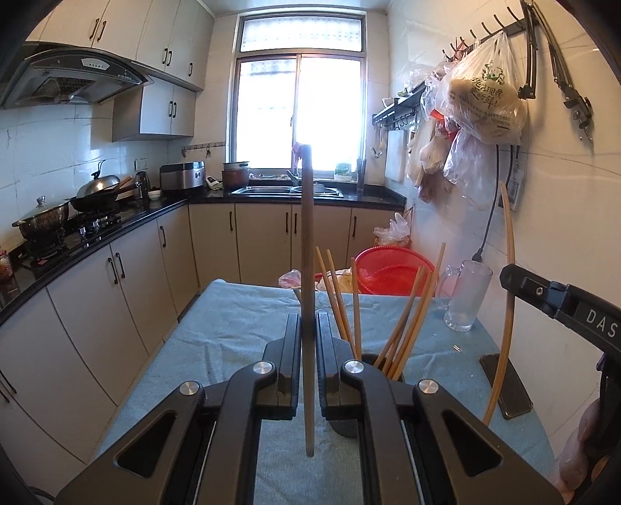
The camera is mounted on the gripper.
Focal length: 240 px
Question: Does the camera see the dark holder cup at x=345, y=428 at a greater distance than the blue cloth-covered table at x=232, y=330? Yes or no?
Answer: No

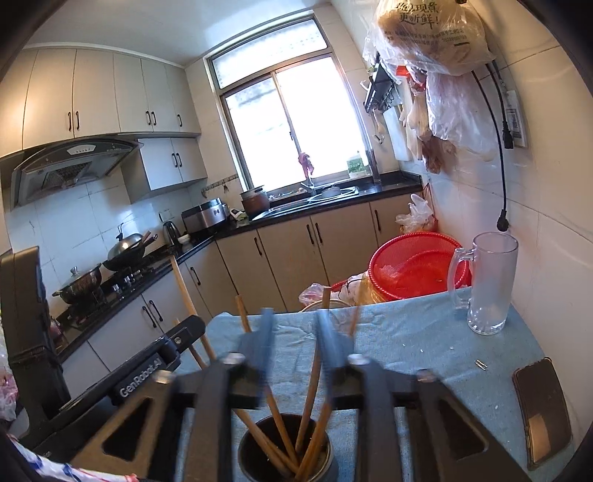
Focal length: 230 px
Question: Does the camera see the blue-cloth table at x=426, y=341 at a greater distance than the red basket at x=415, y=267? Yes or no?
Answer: No

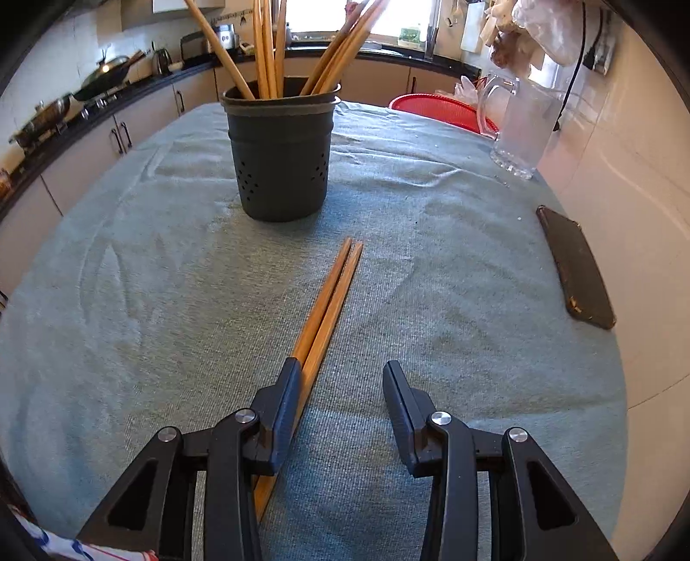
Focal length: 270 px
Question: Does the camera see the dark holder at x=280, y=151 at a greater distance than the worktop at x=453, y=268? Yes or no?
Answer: No

